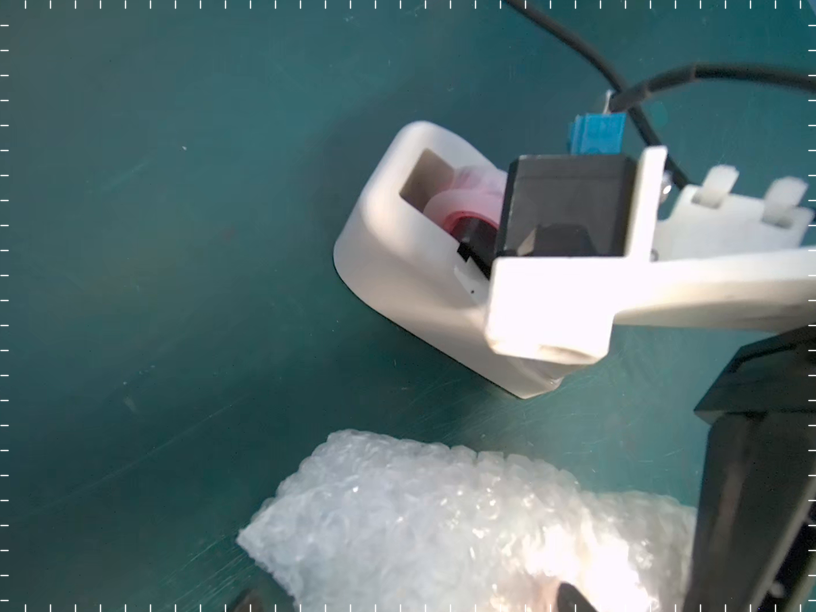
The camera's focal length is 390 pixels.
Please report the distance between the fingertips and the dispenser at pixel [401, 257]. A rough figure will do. 9 centimeters
